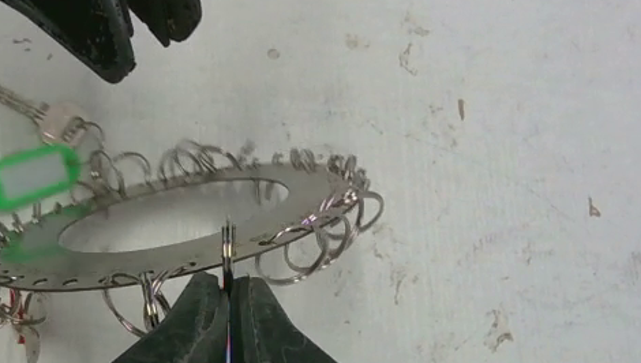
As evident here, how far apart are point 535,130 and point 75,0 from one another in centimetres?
28.6

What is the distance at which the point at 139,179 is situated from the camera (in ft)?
0.925

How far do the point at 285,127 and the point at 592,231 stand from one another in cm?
18.0

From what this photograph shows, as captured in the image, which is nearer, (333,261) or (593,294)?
(333,261)

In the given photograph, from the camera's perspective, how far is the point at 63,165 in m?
0.273

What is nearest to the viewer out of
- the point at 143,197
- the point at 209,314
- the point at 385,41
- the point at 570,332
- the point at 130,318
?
the point at 209,314

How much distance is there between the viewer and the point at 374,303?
29.7cm

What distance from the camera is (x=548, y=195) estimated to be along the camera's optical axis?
0.346m

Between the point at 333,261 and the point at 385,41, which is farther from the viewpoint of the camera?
the point at 385,41

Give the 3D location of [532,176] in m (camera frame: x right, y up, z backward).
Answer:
(0.116, 0.002, -0.347)

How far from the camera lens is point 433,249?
0.316 metres

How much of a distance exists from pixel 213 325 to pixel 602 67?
347 mm

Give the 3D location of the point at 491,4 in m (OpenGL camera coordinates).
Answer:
(0.101, 0.105, -0.377)

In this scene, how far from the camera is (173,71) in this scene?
305 mm

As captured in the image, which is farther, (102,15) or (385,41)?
(385,41)

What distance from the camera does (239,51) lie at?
0.319 meters

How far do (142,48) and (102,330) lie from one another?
0.146 meters

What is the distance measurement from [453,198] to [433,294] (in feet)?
0.176

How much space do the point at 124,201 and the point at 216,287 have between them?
0.160 m

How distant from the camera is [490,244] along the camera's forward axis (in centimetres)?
32.6

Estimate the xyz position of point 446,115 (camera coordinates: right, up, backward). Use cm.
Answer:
(6.8, 3.6, -34.4)

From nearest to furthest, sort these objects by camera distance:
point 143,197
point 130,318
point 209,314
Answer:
point 209,314
point 130,318
point 143,197

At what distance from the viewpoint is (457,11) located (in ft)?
1.208
